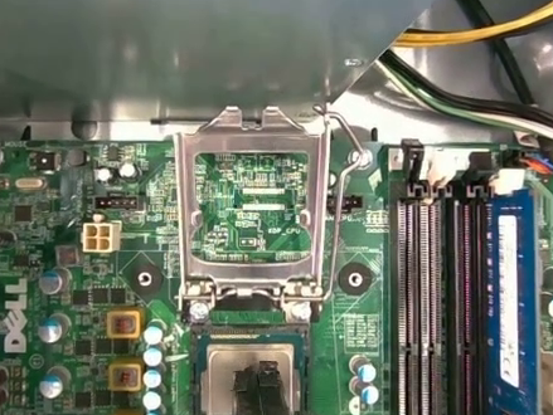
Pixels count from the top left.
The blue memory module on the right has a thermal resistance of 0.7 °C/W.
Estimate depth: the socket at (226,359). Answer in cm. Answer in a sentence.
The socket at (226,359) lies at roughly 17.2 cm from the camera.
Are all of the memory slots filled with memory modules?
No, some are empty.
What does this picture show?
It shows the inside of a computer, with a green Dell motherboard, an open metal CPU bracket, a processor, memory slots and some cables.
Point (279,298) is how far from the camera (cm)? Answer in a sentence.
From where the picture was taken, point (279,298) is about 17.7 cm away.
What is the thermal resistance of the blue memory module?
0.7 °C/W
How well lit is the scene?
The scene is brightly lit, so the board's parts are easy to see.
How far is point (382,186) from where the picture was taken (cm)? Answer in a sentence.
The scene depth at point (382,186) is 18.5 cm.
